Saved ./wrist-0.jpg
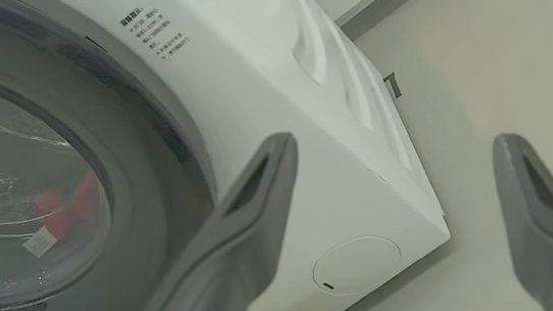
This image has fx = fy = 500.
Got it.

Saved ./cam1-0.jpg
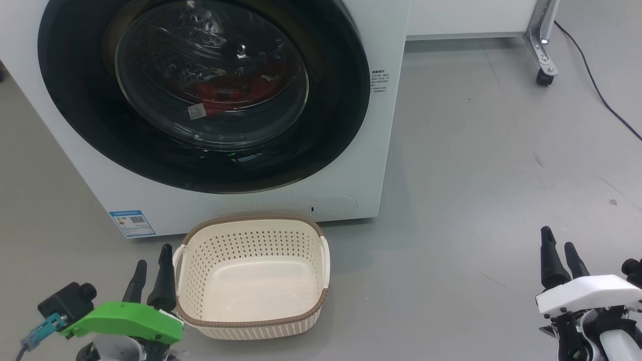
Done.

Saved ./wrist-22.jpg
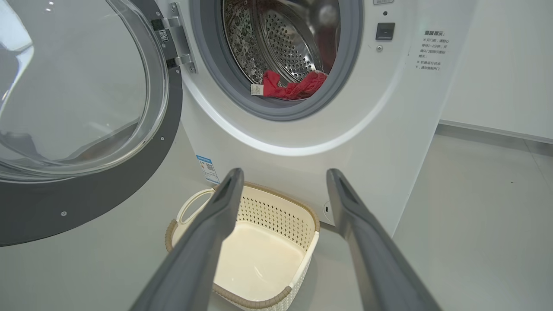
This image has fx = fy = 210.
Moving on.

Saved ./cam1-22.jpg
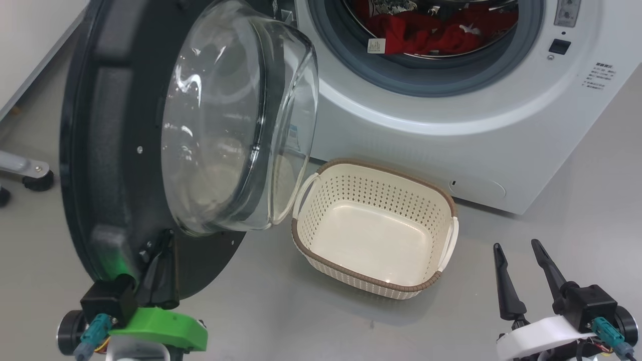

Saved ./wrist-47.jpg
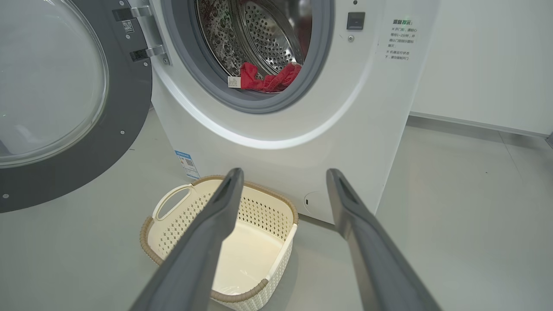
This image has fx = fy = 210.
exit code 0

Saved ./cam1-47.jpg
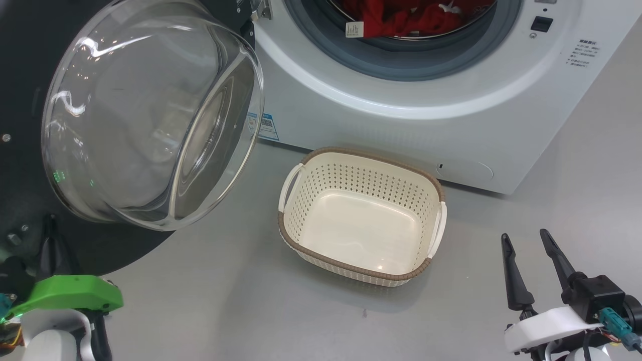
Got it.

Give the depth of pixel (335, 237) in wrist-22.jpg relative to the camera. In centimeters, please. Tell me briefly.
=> Depth: 52.8 cm.
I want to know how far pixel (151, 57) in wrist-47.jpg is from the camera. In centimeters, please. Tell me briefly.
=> Estimated at 42.7 cm.
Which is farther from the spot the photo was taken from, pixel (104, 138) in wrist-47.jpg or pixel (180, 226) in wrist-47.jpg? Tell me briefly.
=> Pixel (180, 226) in wrist-47.jpg, by depth.
